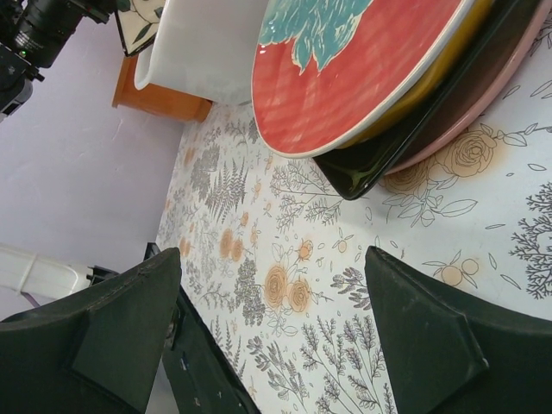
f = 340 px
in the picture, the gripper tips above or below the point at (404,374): Above.
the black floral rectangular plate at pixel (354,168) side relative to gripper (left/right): Right.
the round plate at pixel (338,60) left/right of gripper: Right.
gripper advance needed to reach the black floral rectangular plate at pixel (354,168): 3 in.
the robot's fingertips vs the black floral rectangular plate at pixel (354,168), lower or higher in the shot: Lower.
